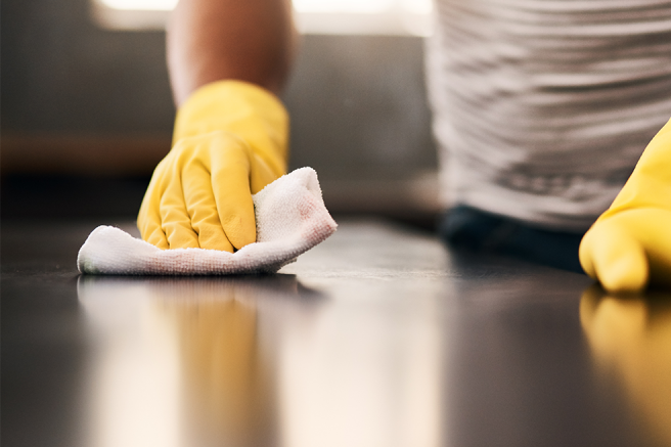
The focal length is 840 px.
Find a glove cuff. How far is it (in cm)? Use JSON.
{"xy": [238, 119], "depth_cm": 89.8}
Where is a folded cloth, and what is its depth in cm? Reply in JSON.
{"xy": [269, 252], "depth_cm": 66.7}
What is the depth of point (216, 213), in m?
0.724
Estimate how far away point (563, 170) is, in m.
1.061
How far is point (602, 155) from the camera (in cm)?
101.5
